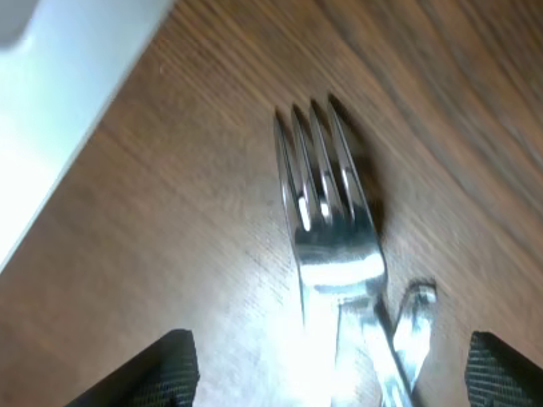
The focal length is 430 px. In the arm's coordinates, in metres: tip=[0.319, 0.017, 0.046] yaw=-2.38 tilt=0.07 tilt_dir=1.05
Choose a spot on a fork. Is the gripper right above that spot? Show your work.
Fork: at (328, 219)
Going straight down, the gripper lands at: (337, 233)
Gap right in the image: about -0.003 m
Gap up in the image: about 0.004 m
Image right, in the arm's axes = (cos(yaw), sin(yaw)) = (cos(-2.38), sin(-2.38)) = (-0.724, -0.690)
Image up, in the arm's axes = (-sin(yaw), cos(yaw)) = (0.690, -0.724)
Move = gap right * image right + gap up * image up = -0.003 * (-0.724, -0.690) + 0.004 * (0.690, -0.724) = (0.005, -0.001) m
New position = tip + move = (0.319, 0.017) + (0.005, -0.001) = (0.324, 0.016) m
Distance to move = sqrt(0.005^2 + (-0.001)^2) = 0.005 m
Lined up (within 0.02 m)? 0.005 < 0.02, so yes
